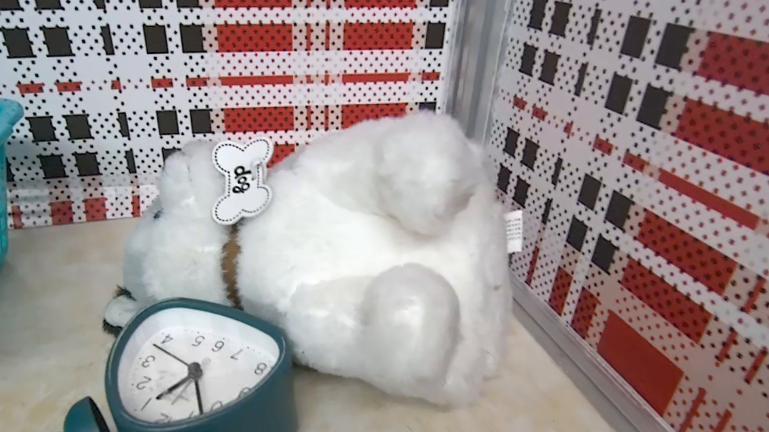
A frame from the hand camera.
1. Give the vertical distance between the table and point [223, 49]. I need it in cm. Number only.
12.4
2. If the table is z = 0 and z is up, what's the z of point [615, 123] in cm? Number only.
10.9
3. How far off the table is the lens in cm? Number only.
21.3
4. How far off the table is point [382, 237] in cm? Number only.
9.4
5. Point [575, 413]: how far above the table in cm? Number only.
0.0
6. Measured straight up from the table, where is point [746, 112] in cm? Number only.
14.0
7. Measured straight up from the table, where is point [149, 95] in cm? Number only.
8.9
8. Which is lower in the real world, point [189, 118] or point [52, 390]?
point [52, 390]
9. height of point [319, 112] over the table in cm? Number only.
7.0
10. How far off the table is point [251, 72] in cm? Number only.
10.6
